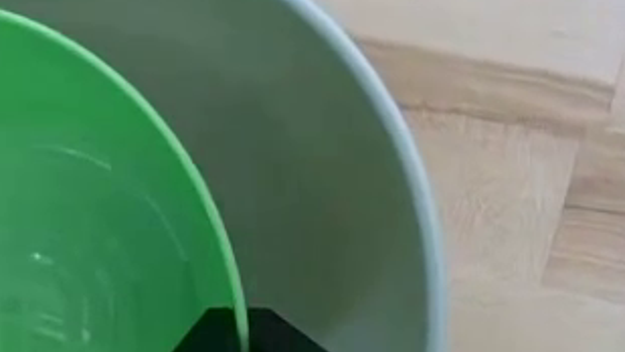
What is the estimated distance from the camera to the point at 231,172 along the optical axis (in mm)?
194

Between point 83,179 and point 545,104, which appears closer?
point 83,179

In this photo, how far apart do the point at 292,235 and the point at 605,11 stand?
0.104 m

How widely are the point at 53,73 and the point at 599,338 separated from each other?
0.517ft

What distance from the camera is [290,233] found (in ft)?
0.642

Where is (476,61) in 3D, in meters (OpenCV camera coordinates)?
(0.044, -0.031, 0.198)

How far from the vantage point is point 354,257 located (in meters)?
0.195

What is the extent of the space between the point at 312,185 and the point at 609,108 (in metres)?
0.081

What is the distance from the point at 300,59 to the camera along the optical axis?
19.3 cm

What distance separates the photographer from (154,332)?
131 millimetres

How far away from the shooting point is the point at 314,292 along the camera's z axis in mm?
195

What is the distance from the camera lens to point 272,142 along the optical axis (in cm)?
19.4

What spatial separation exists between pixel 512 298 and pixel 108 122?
0.410 ft

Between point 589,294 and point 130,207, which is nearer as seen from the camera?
point 130,207

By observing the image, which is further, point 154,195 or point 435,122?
point 435,122

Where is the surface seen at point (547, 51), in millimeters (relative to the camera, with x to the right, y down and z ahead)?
(62, -33, 198)

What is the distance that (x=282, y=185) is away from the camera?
195mm

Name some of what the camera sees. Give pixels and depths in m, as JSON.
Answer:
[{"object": "grey-white bowl", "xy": [356, 177], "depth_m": 0.194}]
